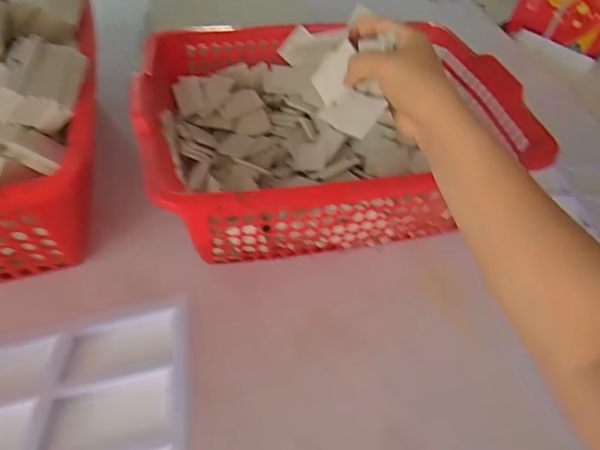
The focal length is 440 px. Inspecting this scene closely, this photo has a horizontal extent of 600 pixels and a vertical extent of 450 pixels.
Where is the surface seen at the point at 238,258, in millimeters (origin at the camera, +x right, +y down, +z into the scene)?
(-77, 42, 551)

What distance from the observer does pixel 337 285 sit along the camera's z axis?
1.899 ft

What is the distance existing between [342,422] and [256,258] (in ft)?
0.728

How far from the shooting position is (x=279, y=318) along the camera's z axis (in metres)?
0.539

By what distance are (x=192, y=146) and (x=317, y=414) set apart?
0.376 metres

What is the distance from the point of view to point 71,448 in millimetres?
315

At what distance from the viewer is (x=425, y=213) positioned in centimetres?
56.2

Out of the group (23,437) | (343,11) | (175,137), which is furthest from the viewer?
(343,11)

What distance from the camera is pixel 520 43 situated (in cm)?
114.9

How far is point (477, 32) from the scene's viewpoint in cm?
125.4

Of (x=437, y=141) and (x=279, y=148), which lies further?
(x=279, y=148)

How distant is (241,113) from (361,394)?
16.78 inches

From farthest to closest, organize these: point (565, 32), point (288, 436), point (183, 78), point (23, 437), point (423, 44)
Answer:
point (565, 32), point (183, 78), point (288, 436), point (423, 44), point (23, 437)

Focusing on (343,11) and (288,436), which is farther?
(343,11)

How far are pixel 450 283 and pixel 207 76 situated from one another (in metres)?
0.469

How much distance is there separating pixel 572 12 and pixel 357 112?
3.455ft

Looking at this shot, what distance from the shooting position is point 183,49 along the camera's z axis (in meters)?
0.658

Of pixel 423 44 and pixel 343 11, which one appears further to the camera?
pixel 343 11

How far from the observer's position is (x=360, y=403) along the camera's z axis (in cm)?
47.2

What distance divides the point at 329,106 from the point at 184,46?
0.338m

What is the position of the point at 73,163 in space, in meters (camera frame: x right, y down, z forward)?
(-0.226, -0.062, 0.437)

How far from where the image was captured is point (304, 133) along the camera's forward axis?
2.119 feet

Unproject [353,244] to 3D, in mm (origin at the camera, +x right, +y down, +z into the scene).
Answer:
(70, 26, 577)
